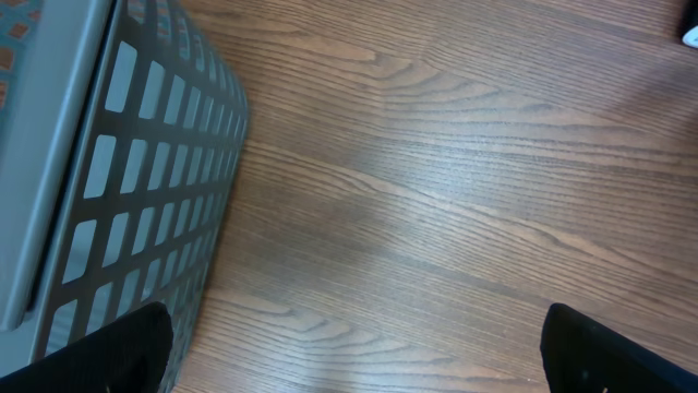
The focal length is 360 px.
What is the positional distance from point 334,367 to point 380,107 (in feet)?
0.933

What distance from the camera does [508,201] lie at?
0.365m

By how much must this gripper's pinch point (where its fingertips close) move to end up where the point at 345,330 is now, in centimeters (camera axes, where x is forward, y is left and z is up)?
(28.9, 0.5, -11.0)

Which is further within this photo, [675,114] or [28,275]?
[675,114]

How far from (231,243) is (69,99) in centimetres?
28.7

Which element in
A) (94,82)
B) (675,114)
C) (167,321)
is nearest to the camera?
(167,321)

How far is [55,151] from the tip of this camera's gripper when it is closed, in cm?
10.6

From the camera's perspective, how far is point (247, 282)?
1.268ft

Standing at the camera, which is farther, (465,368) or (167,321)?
(465,368)

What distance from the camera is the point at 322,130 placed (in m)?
0.370

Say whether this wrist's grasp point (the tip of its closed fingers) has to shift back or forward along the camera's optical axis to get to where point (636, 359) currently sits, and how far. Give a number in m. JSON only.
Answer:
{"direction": "back", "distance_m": 0.031}

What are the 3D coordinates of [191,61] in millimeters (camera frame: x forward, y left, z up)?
(193, 87, 74)

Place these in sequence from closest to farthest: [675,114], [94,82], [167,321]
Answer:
[167,321]
[94,82]
[675,114]

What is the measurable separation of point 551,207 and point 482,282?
10.4 cm

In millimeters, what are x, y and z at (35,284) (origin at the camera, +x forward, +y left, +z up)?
(120, 108, -30)

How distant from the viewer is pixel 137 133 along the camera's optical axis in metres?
0.160

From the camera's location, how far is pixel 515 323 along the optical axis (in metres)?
0.374

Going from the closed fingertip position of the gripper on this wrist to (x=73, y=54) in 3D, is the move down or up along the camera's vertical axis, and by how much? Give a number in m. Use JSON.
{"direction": "up", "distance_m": 0.079}

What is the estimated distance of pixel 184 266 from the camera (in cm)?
27.6

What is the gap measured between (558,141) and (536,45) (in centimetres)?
10.0

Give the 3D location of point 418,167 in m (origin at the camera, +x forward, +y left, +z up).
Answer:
(0.368, -0.070, 0.031)

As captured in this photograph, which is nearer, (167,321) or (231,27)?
(167,321)

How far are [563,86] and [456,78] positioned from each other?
0.354 ft

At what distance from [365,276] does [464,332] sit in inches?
4.75

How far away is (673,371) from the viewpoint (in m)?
0.061

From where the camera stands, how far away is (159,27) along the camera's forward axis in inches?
6.14

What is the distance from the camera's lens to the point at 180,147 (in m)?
0.206
